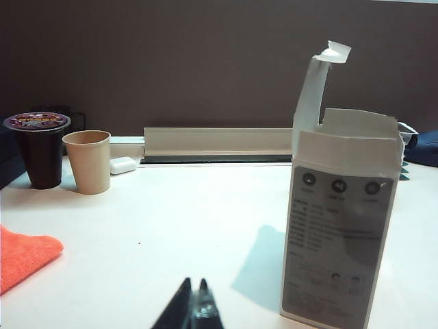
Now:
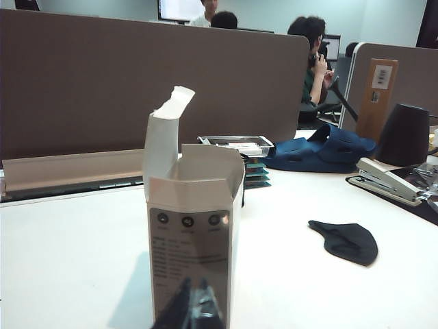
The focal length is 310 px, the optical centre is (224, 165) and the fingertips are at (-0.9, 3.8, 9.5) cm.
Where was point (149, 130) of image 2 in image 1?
[309, 75]
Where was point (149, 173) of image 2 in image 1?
[299, 127]
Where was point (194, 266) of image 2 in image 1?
[338, 239]
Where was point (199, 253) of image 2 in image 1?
[347, 226]
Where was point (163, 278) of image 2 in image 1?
[300, 247]
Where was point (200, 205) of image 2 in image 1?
[358, 168]
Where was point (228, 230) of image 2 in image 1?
[388, 204]
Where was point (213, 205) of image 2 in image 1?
[374, 169]
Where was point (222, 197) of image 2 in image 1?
[388, 161]
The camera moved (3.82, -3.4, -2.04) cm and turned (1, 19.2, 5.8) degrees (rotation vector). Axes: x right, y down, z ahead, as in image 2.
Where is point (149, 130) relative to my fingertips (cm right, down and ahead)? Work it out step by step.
Match in image 1: (309, 75)
Lens distortion: small
Corrected for the turn = (309, 75) rotated by (-1, -19.2, -5.8) degrees = (194, 81)
Shift in y = 81 - 130 = -49 px
Pixels from centre = 81 - 165 = -84 px
Depth = (focal length × move down - pixels from centre × move ahead) / shift = (310 × (-3.4) - (-84) × (-2.04)) / (-49) = (-1054 - 171.36) / (-49) = -1225.36 / (-49) = 25.0 cm
Right of the camera = (x - centre x) × depth / focal length = (149 - 224) × 25.0 / 310 = -6.0 cm
Down from the camera = (y - centre y) × depth / focal length = (130 - 165) × 25.0 / 310 = -2.8 cm
From the fingertips = (right, down, depth) - fingertips = (-6.0, -2.8, 25.0) - (-0.9, 3.8, 9.5) = (-5.1, -6.6, 15.5) cm
Between the fingers? no
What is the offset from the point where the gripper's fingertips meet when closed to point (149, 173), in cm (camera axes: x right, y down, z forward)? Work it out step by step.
Match in image 1: (299, 127)
Lens distortion: small
Corrected for the turn = (299, 127) rotated by (-1, -19.2, -5.8) degrees = (190, 131)
Shift in y = 131 - 173 = -42 px
Pixels from centre = 131 - 165 = -34 px
Depth = (focal length × move down - pixels from centre × move ahead) / shift = (310 × (-3.4) - (-34) × (-2.04)) / (-42) = (-1054 - 69.36) / (-42) = -1123.36 / (-42) = 26.7 cm
Right of the camera = (x - centre x) × depth / focal length = (149 - 224) × 26.7 / 310 = -6.5 cm
Down from the camera = (y - centre y) × depth / focal length = (173 - 165) × 26.7 / 310 = 0.7 cm
From the fingertips = (right, down, depth) - fingertips = (-6.5, 0.7, 26.7) - (-0.9, 3.8, 9.5) = (-5.6, -3.1, 17.2) cm
Between the fingers? no
